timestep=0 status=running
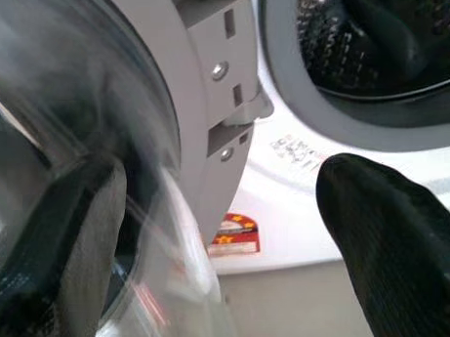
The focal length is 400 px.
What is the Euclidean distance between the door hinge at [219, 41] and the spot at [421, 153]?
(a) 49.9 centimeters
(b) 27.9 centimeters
b
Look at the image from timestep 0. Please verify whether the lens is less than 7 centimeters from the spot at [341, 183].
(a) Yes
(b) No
b
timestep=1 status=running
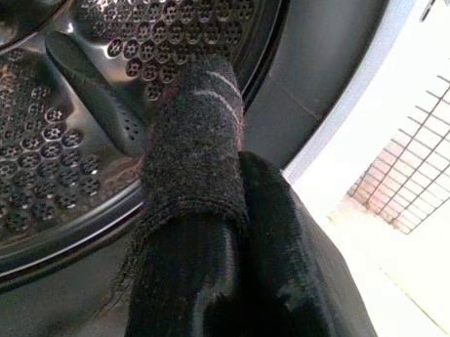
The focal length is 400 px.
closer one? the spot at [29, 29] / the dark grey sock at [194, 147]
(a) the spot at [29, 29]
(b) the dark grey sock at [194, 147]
b
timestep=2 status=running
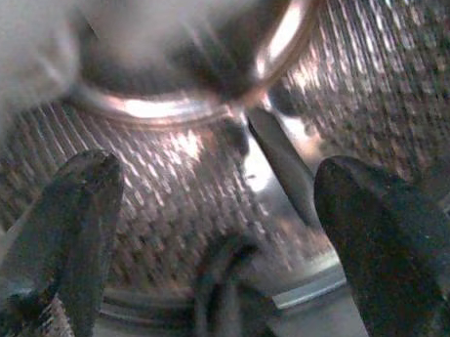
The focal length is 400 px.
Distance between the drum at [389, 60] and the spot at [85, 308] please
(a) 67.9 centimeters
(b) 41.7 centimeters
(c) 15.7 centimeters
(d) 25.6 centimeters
b
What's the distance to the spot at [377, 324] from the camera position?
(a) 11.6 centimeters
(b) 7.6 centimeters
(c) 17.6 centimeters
b
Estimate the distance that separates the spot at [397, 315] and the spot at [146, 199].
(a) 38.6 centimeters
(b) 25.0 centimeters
a
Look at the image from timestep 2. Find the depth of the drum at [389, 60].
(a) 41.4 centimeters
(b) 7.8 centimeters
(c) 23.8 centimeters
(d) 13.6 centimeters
a
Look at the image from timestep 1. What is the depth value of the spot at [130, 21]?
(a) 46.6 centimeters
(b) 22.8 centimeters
a
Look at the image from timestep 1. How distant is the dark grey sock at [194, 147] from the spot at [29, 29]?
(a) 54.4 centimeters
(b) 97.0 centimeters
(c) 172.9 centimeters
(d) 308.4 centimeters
a
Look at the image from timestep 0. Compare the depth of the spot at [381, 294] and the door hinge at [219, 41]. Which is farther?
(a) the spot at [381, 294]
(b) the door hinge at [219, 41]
b
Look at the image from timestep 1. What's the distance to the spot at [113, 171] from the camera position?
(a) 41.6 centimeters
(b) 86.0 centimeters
a
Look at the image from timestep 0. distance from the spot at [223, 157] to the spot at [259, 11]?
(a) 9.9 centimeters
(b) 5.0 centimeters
a
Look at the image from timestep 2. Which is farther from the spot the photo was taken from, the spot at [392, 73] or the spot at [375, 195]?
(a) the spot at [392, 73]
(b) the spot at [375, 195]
a
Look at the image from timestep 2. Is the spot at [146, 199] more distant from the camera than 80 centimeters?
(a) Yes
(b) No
b
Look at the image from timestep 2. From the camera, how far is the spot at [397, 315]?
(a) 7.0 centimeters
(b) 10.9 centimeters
a
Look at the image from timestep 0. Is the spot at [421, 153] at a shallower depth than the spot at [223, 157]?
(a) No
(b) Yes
a
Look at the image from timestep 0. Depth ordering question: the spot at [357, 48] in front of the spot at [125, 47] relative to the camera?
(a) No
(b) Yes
a
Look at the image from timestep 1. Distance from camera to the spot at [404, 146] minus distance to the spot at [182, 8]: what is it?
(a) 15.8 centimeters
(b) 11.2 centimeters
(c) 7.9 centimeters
a
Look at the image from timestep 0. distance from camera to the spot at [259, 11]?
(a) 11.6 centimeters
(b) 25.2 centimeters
b
